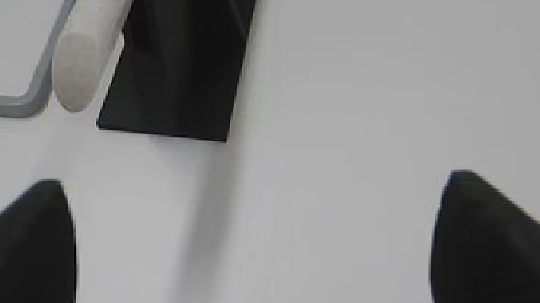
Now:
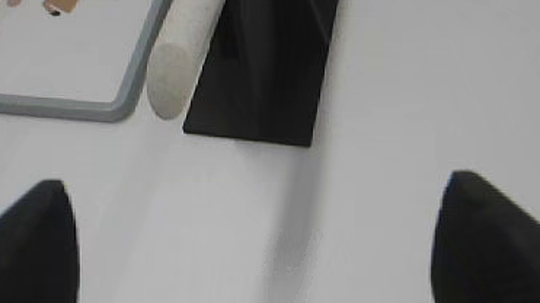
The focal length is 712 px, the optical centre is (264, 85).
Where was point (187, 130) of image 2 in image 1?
[101, 125]
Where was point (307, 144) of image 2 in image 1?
[223, 140]
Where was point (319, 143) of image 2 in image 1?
[235, 138]
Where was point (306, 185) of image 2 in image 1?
[222, 179]
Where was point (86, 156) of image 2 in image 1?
out of view
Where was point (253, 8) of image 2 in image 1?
[168, 0]
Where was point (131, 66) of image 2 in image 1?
[44, 58]
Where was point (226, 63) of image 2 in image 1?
[140, 56]
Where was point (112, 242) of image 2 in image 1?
hidden
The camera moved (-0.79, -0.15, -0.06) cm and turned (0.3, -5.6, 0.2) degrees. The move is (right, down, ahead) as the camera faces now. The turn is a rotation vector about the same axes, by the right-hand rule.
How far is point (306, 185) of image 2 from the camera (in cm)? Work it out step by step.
Same point in image 1: (222, 179)
Lens distortion: small
With the camera's turn undone = (222, 179) rotated by (-0.3, 5.6, -0.2) degrees = (292, 183)
Disparity in x = 292 - 306 = -14 px
Pixels from centre = 292 - 264 = 28 px
Depth = (focal length * move right - pixels from centre * move ahead) / disparity = (712 * (-0.79) - 28 * (-0.06)) / (-14) = (-562.48 - (-1.68)) / (-14) = -560.8 / (-14) = 40.1 cm
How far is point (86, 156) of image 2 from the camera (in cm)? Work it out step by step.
Same point in image 1: out of view, so can't triangulate
Depth: about 42.3 cm
